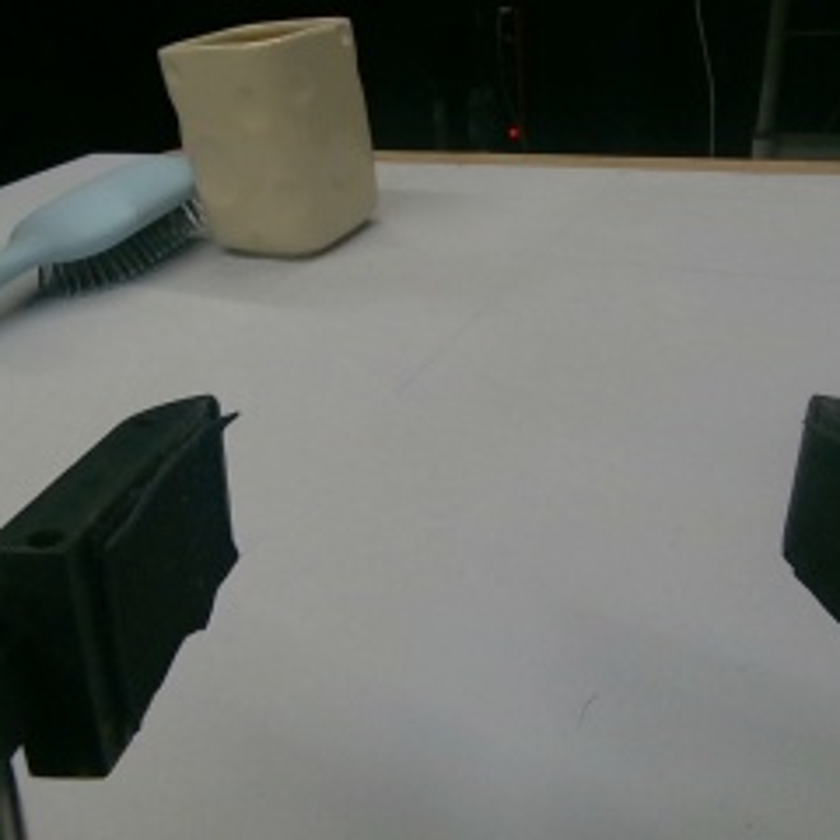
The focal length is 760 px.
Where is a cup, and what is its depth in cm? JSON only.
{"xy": [260, 78], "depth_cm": 35.6}
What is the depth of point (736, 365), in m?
0.271
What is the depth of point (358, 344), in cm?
32.0
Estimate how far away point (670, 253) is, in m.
0.363
